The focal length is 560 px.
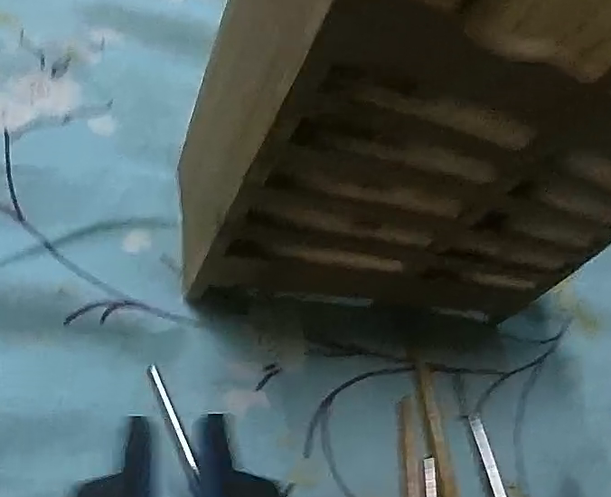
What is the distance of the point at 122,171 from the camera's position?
216mm

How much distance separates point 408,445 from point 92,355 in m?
0.120

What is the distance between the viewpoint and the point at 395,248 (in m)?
0.197

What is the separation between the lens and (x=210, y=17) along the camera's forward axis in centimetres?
30.5

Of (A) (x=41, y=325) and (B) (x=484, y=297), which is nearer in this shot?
(A) (x=41, y=325)

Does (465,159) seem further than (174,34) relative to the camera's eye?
No

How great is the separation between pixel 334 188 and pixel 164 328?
7.5 cm

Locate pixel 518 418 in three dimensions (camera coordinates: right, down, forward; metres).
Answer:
(0.096, 0.070, 0.229)

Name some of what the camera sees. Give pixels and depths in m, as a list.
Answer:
- thin metal utensil [172, 423]: 0.169 m

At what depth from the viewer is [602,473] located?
230 mm

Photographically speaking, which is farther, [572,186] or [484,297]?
[484,297]

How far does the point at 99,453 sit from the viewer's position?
0.504 feet

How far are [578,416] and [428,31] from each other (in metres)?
0.206

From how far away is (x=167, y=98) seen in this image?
0.826 ft

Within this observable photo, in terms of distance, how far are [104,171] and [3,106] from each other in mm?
55

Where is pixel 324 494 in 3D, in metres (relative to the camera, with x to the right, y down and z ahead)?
(0.009, 0.081, 0.179)

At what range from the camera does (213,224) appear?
0.566ft

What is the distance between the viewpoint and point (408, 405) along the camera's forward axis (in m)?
0.214
